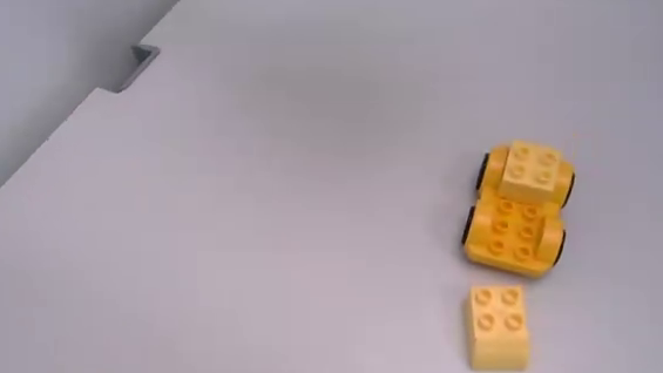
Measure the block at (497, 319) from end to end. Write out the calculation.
Real span: about 5.0 cm
Endpoints: (497, 286), (497, 370)
Span in pixels = 370 - 286 = 84 px
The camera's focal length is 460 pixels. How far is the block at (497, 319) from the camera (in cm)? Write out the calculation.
Distance from the camera = focal length * real span / span in pixels = 460 * 5.0 / 84 = 27.4 cm
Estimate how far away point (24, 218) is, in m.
0.36
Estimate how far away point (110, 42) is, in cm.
45.8
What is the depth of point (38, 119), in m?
0.42
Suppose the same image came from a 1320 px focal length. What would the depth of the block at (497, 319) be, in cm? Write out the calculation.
Distance from the camera = focal length * real span / span in pixels = 1320 * 5.0 / 84 = 78.6 cm
